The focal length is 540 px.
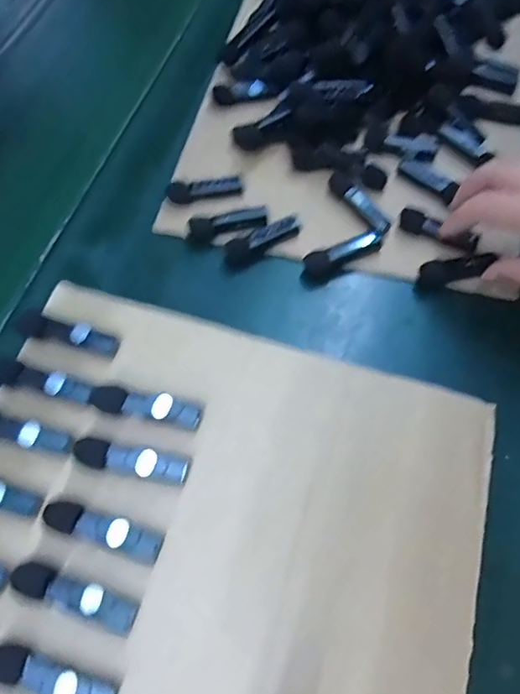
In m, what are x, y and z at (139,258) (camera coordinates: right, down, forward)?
(-0.095, -0.070, 0.424)

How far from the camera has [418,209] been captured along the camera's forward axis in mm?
433

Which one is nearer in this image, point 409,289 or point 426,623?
point 426,623

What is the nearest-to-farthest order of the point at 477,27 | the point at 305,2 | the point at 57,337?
the point at 57,337
the point at 305,2
the point at 477,27

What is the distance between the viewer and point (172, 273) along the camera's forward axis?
1.357ft

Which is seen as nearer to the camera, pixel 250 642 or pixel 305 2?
pixel 250 642

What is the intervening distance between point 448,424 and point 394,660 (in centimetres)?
13.1

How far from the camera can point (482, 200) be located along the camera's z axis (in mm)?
352

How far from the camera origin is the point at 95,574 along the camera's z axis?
283 millimetres

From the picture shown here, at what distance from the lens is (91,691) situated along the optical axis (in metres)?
0.26

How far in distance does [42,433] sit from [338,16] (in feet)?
1.36

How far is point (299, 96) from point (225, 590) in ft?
1.21

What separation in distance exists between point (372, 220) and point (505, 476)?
0.21m

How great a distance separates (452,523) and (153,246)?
292mm

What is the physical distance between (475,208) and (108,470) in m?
0.29

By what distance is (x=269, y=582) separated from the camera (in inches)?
11.74

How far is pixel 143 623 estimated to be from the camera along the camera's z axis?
277 millimetres

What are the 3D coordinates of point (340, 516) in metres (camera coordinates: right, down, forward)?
(0.047, 0.098, 0.314)

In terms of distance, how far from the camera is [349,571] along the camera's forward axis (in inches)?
11.91

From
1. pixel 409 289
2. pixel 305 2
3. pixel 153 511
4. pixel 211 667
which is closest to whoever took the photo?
pixel 211 667

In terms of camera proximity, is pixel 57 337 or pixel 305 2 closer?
pixel 57 337

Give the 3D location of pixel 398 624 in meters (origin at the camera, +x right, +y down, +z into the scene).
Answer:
(0.074, 0.148, 0.289)

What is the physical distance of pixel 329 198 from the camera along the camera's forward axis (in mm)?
446
